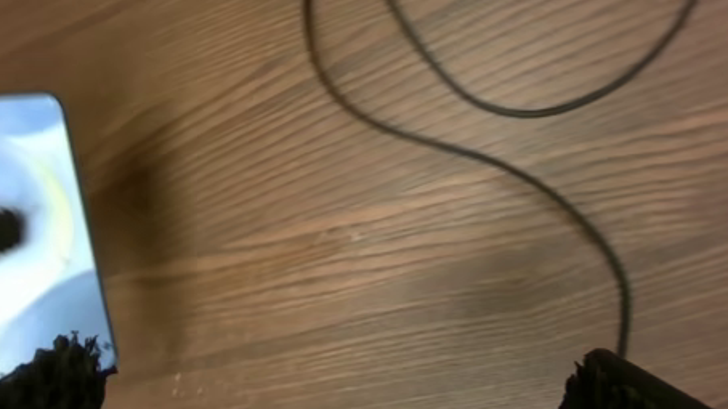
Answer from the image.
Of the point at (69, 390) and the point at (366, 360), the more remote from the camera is the point at (366, 360).
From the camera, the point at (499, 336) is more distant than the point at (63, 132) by 0.067 m.
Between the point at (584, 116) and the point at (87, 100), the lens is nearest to the point at (584, 116).
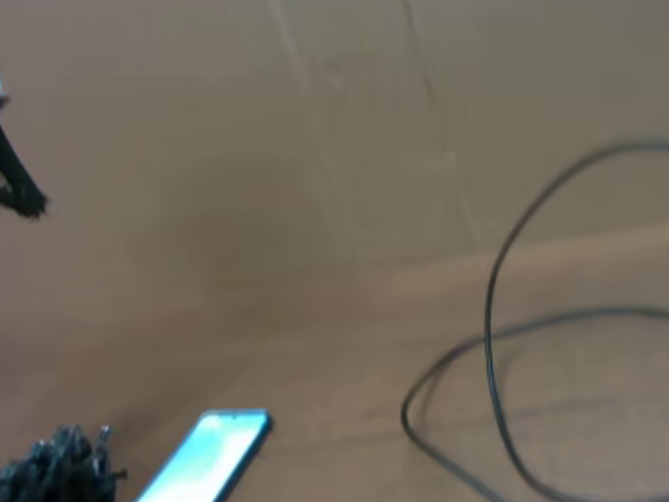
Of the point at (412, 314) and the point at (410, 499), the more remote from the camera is the point at (412, 314).
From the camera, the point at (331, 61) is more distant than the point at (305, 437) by 0.146 m.
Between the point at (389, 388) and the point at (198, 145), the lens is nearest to the point at (389, 388).
